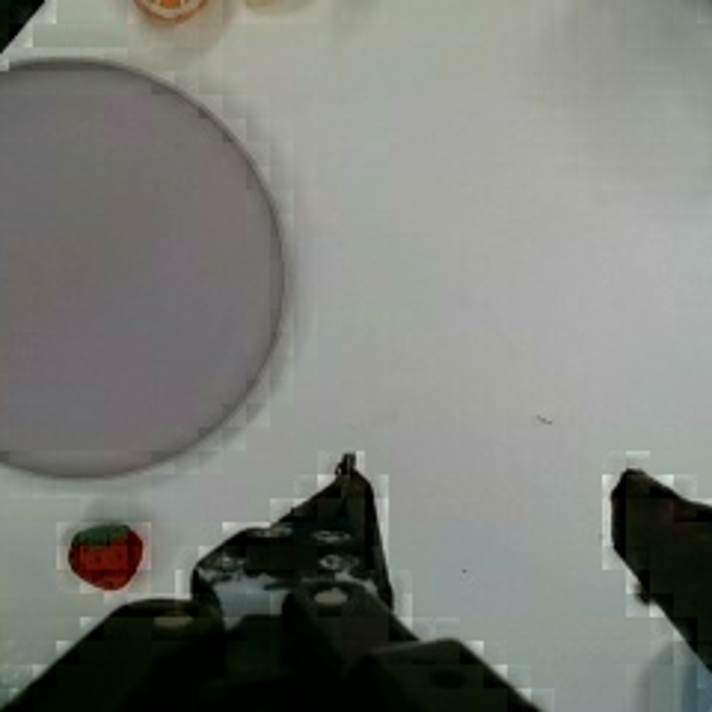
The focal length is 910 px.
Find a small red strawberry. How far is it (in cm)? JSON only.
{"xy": [108, 553], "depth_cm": 50.3}
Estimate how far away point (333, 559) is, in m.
0.12
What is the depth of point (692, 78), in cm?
52.4
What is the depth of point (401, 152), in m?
0.51
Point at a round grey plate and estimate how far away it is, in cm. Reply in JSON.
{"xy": [75, 268], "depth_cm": 49.1}
